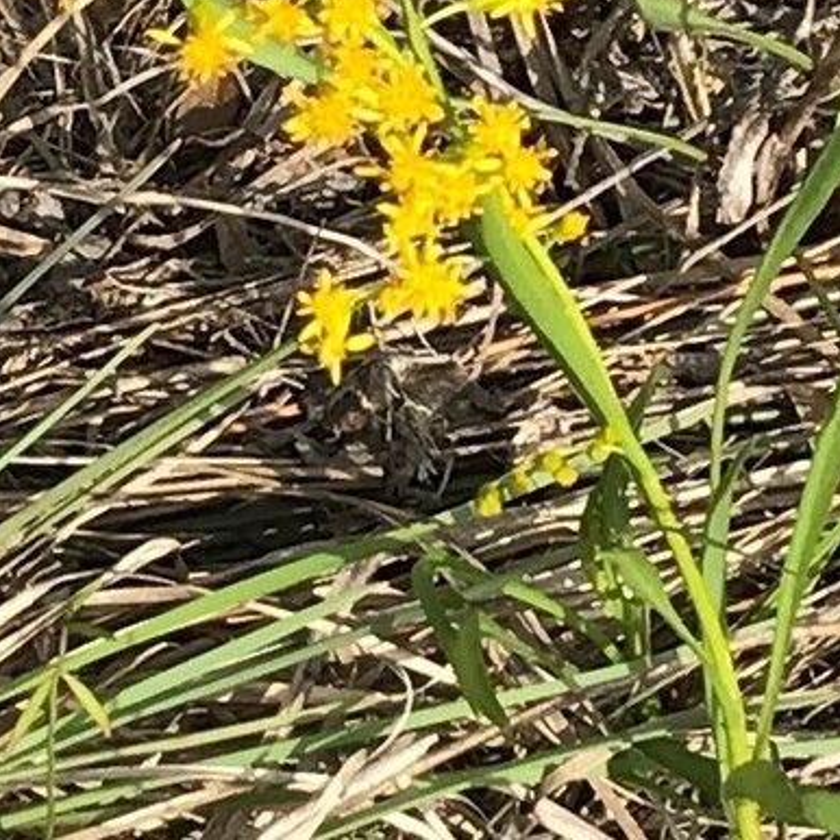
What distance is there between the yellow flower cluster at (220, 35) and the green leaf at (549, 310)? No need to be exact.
Around 4 cm
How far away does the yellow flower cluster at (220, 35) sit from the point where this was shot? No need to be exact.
Around 27 cm
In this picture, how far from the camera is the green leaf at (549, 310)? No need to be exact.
Around 27 cm
